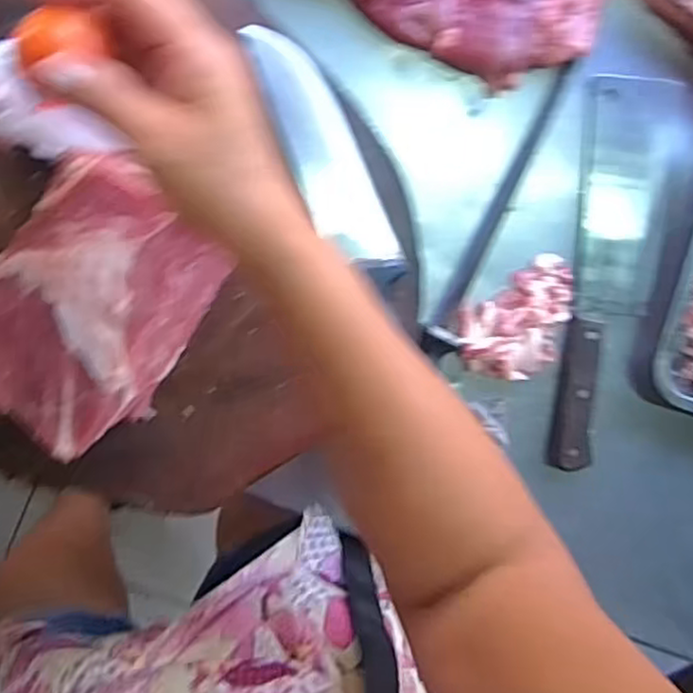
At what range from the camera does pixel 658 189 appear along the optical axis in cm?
63.2

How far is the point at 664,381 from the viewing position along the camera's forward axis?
63.4 cm

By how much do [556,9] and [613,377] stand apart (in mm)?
344

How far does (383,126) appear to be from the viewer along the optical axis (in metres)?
0.61

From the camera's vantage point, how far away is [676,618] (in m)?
0.74

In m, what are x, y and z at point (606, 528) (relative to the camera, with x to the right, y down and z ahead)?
(0.253, 0.165, 0.709)

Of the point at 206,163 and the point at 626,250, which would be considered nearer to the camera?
the point at 206,163

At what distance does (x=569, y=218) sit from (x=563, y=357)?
130mm

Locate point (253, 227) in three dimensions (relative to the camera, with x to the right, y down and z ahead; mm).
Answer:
(-40, -55, 298)

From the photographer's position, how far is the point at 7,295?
1.423 feet

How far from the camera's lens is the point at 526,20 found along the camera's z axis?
55.1cm

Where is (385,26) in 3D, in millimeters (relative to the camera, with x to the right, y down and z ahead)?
(34, -279, 556)

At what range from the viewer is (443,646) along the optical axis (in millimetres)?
359

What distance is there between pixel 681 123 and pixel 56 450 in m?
0.58

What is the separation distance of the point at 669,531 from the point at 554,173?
0.38 metres

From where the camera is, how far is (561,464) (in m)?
0.66

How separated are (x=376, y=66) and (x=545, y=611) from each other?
45.8cm

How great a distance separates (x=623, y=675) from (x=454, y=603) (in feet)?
0.29

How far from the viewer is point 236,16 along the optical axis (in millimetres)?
467
